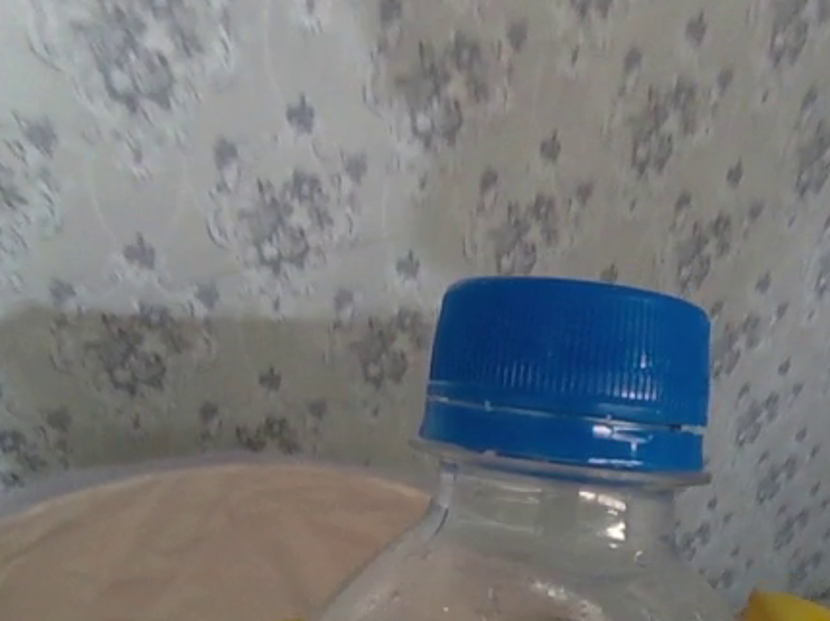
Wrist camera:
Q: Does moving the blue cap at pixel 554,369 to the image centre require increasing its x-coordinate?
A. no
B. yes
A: A
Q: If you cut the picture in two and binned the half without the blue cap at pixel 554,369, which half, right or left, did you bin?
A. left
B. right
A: A
